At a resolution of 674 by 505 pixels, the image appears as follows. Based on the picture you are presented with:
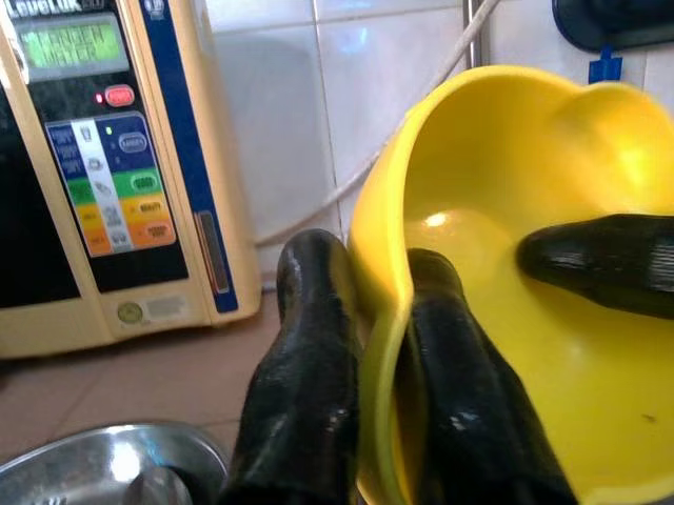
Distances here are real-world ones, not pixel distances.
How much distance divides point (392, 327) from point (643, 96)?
0.128m

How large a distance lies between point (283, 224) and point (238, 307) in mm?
168

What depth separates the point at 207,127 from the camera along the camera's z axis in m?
0.322

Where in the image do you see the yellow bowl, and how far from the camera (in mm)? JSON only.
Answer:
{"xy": [506, 305], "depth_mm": 144}

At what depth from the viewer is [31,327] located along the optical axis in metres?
0.339

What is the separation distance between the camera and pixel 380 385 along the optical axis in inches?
2.68

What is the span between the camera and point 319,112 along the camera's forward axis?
48.5 centimetres

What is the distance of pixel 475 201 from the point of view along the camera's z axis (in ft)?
0.490

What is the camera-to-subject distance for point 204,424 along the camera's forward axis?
27.6 cm

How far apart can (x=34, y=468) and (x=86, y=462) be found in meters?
0.028

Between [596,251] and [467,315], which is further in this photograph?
[596,251]

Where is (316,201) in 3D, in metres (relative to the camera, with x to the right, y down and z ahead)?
(-0.025, -0.060, 0.508)

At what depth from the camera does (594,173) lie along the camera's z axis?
0.149 meters

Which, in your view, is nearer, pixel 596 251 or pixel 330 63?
pixel 596 251

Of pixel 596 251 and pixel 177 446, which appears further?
pixel 177 446

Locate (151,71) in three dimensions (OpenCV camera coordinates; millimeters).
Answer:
(-134, -130, 303)

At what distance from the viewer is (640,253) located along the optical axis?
0.121 metres
